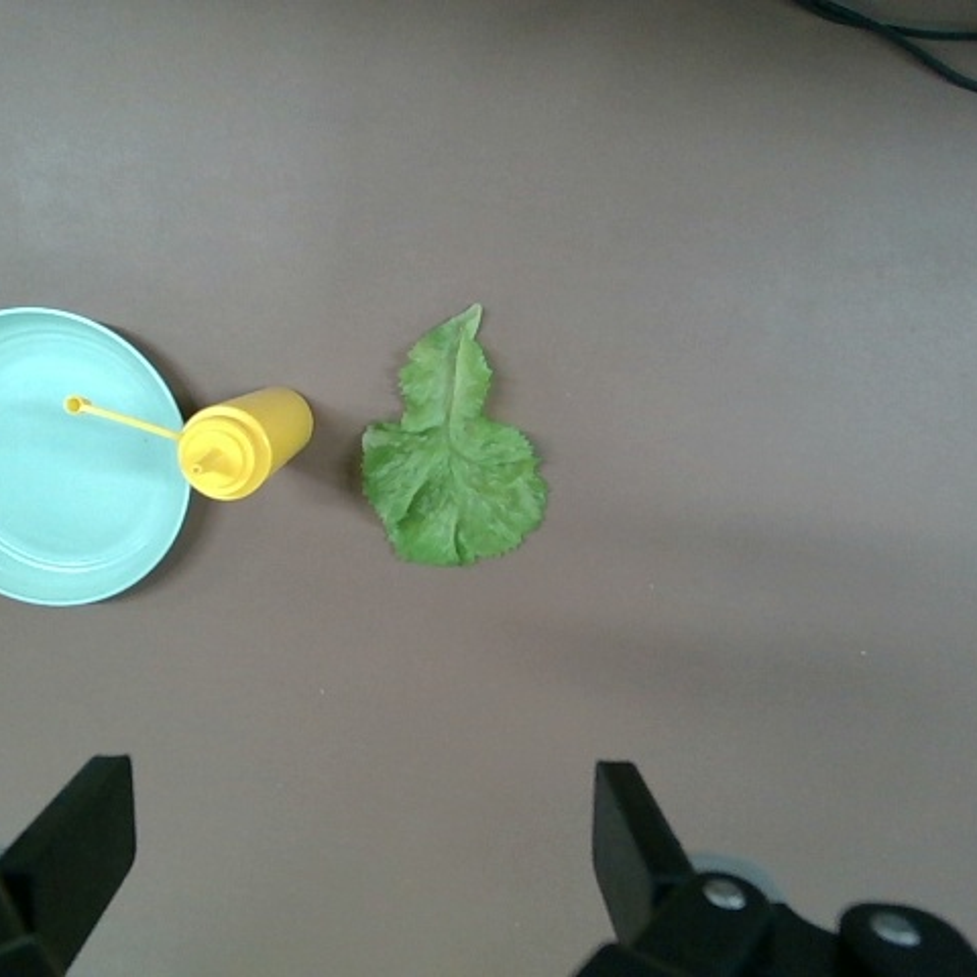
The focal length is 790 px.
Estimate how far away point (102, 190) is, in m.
0.505
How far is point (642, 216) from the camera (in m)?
0.491
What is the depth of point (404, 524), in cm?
53.3
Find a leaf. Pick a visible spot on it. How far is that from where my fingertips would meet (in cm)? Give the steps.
Where the fingertips would meet: pixel (370, 778), depth: about 16.4 cm
Leaf: pixel (454, 489), depth: about 52.4 cm
Forward = object depth - fingertip depth = 52.4 - 16.4 = 36.0 cm
Right of the fingertips: about 3.2 cm
Down from the fingertips: about -6.1 cm
Straight-line distance = sqrt(forward^2 + right^2 + down^2) = sqrt(36.0^2 + 3.2^2 + (-6.1)^2) = 36.7 cm
